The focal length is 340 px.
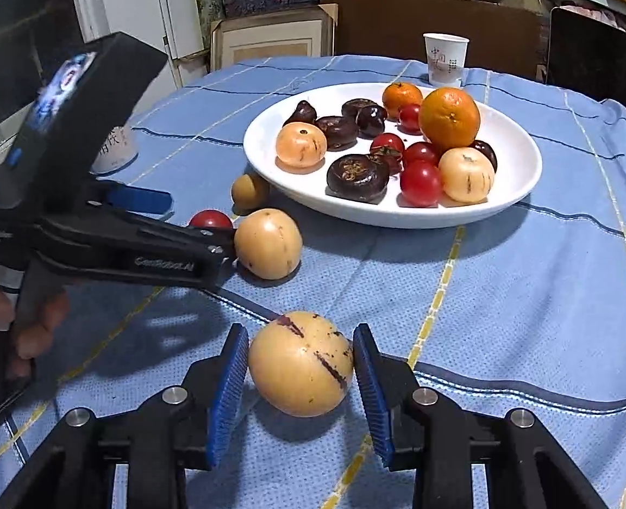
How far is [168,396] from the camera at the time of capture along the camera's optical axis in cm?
7.6

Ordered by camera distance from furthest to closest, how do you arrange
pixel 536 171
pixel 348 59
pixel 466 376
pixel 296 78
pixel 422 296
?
pixel 348 59, pixel 296 78, pixel 536 171, pixel 422 296, pixel 466 376

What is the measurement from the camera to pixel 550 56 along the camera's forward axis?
0.810 meters

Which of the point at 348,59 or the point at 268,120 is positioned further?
the point at 348,59

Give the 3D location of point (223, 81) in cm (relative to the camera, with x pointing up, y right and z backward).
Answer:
(32.4, -16.6, -55.4)

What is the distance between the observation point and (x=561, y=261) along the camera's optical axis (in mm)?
182

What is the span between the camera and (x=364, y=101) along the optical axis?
1.051 ft

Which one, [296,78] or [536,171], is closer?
[536,171]

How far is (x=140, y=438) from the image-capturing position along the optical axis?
0.197ft

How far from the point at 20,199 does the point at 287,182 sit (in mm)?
151

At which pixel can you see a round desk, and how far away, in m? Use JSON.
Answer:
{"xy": [571, 259], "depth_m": 0.182}

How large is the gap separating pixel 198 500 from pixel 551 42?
1.399m

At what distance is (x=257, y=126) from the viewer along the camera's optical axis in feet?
0.933

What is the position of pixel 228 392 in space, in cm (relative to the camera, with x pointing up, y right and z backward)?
(-4.0, -2.4, -8.9)

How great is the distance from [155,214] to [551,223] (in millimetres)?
317

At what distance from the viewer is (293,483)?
0.377ft

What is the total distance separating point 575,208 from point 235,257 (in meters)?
0.278

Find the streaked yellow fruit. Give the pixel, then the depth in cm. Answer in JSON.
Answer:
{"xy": [300, 370], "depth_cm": 10.8}

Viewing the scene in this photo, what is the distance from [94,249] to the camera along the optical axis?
0.109 metres
